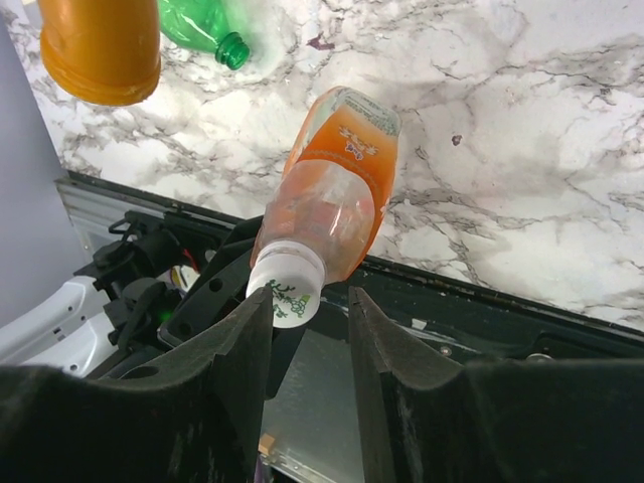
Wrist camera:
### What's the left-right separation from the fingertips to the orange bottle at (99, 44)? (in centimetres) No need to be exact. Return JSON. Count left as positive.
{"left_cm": 3}

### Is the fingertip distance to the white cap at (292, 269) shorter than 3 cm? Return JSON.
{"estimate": true}

